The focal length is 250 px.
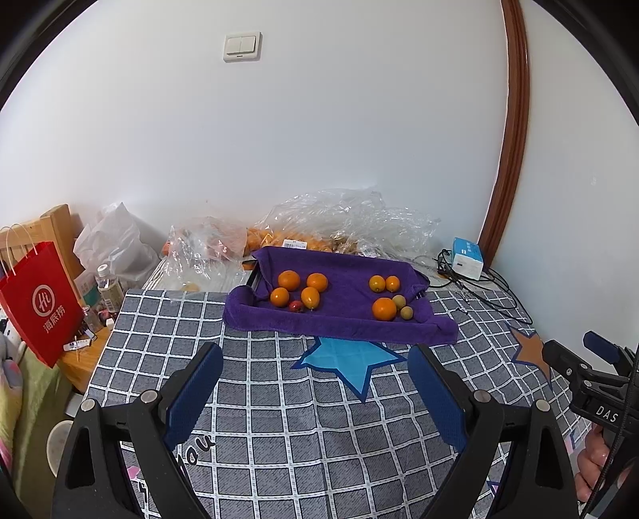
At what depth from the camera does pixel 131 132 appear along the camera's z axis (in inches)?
17.49

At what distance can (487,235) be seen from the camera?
2.188 feet

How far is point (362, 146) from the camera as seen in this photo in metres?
0.545

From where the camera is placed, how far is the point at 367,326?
1.190ft

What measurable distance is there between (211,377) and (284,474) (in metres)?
0.196

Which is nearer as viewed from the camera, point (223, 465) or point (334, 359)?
point (223, 465)

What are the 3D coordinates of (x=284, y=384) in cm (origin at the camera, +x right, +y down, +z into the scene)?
(-4.0, 14.0, 29.8)

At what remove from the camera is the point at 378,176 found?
589 mm

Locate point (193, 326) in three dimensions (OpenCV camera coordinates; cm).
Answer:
(-19.7, 8.0, 35.8)

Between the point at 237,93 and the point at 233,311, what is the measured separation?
0.503 meters

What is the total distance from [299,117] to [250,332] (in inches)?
19.18

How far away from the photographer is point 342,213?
0.595 meters

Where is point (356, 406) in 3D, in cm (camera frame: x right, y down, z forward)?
(5.1, 16.4, 27.9)

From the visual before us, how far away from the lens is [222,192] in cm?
57.9

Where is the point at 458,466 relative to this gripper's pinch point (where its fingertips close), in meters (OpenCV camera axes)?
(0.037, 0.014, -0.090)

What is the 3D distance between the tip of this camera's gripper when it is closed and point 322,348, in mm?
238

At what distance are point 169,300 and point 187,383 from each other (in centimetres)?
37.4

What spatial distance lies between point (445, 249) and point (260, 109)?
2.219ft

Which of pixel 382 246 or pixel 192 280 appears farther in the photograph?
pixel 382 246

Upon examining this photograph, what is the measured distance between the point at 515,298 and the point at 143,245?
3.539 ft

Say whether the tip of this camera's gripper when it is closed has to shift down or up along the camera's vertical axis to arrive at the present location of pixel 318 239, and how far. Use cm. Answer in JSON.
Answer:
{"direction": "up", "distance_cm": 12.3}

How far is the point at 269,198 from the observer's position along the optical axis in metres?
0.601

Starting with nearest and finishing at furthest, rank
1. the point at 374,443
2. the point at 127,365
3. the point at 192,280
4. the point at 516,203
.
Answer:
the point at 374,443 → the point at 127,365 → the point at 192,280 → the point at 516,203

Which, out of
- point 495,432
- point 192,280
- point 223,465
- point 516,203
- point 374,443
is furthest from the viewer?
point 516,203

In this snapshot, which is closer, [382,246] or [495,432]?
[495,432]

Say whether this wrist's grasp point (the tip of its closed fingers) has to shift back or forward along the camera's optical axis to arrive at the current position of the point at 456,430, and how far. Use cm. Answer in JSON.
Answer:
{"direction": "back", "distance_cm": 7.0}

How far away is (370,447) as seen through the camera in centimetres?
23.0
